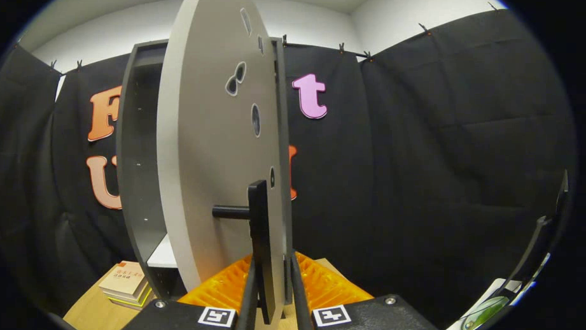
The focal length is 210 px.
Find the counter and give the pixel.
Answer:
(96, 313)

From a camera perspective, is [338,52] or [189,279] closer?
[189,279]

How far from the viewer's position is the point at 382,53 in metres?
1.016

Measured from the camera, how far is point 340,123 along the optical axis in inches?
42.97

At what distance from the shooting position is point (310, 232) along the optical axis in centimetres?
103.3

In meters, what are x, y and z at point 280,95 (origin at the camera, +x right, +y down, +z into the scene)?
(-0.025, -0.178, 0.445)

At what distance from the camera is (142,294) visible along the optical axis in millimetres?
432

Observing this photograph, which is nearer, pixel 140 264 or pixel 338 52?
pixel 140 264

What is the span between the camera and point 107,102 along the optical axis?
2.312ft

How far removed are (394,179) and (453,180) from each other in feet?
1.178

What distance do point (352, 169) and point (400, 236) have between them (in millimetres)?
511

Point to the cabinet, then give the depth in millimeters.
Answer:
[139,148], 433 millimeters

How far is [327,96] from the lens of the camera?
107.9 cm

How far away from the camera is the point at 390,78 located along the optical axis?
100.2cm

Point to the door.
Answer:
(211,153)

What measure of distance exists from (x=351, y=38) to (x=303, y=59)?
1050 millimetres

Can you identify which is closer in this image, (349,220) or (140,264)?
(140,264)

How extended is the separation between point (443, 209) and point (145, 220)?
1.132 m

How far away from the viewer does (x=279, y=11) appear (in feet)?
4.619

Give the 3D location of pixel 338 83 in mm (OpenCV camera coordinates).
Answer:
(267, -538, 1100)
